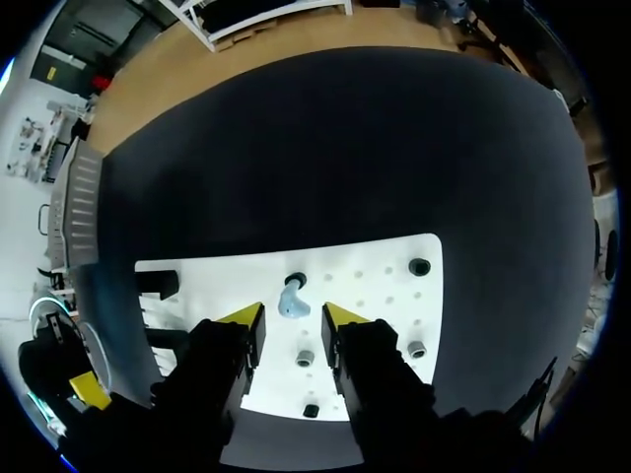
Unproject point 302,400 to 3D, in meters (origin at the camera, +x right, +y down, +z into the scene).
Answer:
(0.000, 0.146, 0.134)

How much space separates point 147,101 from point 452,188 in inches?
17.77

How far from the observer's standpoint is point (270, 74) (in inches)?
6.35

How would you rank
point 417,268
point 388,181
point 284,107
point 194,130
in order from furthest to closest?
point 194,130, point 284,107, point 388,181, point 417,268

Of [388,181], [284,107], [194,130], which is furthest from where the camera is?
[194,130]

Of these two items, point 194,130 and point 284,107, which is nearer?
point 284,107

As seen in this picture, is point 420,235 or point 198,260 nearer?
point 420,235

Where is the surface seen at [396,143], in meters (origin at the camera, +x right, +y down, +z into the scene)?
(0.069, -0.064, 0.132)

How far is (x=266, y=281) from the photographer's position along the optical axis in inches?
5.70

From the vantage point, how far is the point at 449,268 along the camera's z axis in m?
0.120

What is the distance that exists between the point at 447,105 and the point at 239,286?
8.96 inches

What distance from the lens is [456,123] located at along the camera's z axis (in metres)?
0.119

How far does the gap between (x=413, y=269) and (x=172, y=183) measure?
22.5cm

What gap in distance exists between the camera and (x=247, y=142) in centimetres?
16.1

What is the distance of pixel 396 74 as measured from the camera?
0.132m

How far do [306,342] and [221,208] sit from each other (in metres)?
0.125

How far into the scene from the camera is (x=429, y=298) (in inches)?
4.62

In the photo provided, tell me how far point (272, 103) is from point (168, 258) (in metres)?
0.178

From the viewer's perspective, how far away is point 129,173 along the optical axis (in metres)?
0.208

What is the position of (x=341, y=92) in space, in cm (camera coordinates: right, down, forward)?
(3.3, -11.5, 14.4)

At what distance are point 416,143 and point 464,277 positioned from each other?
4.16 inches

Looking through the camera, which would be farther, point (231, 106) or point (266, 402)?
point (231, 106)

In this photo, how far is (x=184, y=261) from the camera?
0.540ft
